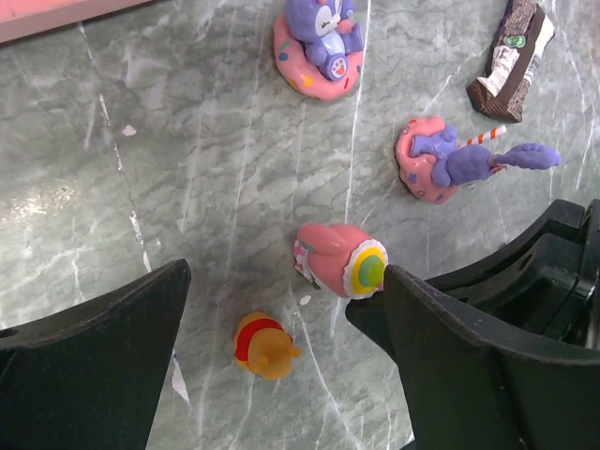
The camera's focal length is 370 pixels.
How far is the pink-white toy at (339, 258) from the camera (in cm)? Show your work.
Physical span ≈ 3.6 cm
Endpoints: (333, 291), (346, 224)
Apparent span = √((346 - 333)² + (291 - 224)²) = 68 px
Distance = focal length · physical span / apparent span = 370 · 3.6 / 68 = 19.6 cm
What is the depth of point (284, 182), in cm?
23.2
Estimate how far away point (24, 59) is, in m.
0.17
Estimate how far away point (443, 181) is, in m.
0.24
